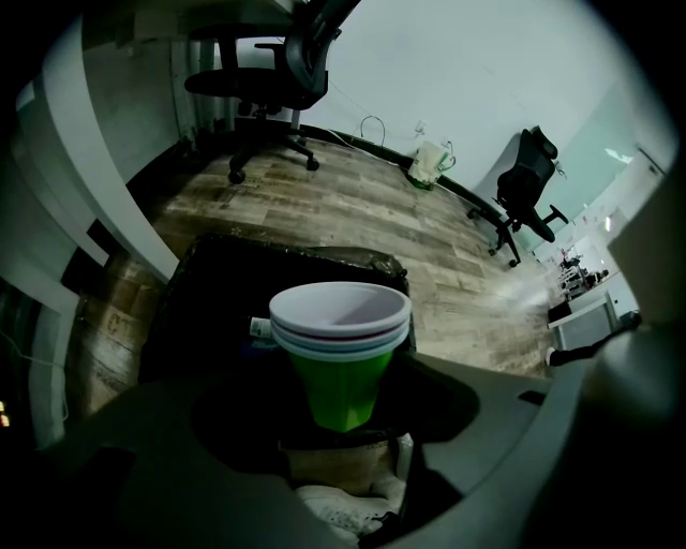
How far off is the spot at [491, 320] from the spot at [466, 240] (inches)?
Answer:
It comes to 21.6 in.
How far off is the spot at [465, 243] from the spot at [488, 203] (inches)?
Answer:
It comes to 46.5 in.
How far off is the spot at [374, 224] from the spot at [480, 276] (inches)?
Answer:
It comes to 28.3 in.
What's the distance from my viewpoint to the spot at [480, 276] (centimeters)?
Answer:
The spot at [480, 276] sits about 79.0 cm away.
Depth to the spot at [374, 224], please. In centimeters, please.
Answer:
Somewhere near 70.3 cm.
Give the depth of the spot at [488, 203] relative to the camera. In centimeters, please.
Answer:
140.7 cm.
